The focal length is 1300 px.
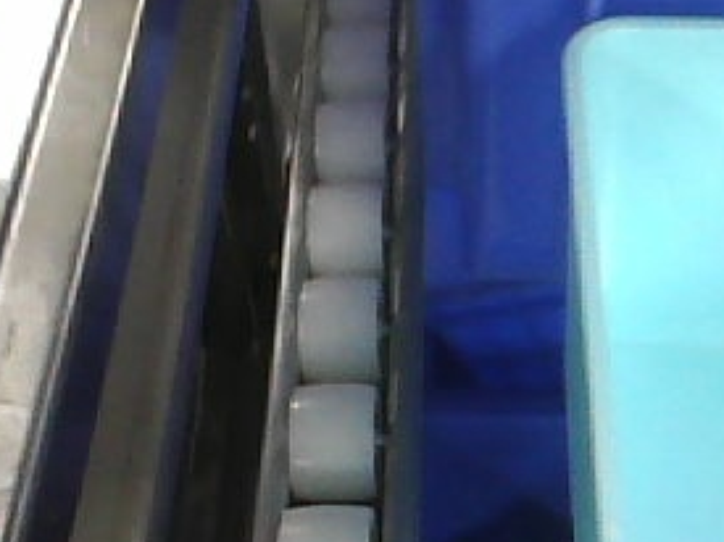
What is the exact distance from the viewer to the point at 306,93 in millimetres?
430

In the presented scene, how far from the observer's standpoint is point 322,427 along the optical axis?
34.0 centimetres

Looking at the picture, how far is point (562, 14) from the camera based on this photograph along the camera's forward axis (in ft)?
1.03

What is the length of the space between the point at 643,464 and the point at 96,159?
18.5 centimetres

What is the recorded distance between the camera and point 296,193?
403 mm

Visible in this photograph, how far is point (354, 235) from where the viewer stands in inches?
15.12

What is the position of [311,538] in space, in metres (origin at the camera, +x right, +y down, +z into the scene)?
(-0.013, 0.066, 0.320)

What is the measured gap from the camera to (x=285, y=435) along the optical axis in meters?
0.35

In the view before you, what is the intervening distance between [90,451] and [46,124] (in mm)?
119

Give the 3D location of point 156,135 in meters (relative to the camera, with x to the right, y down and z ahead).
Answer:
(-0.064, -0.042, 0.412)

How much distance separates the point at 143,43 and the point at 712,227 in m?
0.20

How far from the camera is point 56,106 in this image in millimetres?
415

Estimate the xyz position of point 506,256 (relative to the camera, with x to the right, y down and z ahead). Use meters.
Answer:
(0.049, -0.005, 0.441)

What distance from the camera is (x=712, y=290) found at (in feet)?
1.14

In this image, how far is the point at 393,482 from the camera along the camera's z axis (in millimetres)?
341
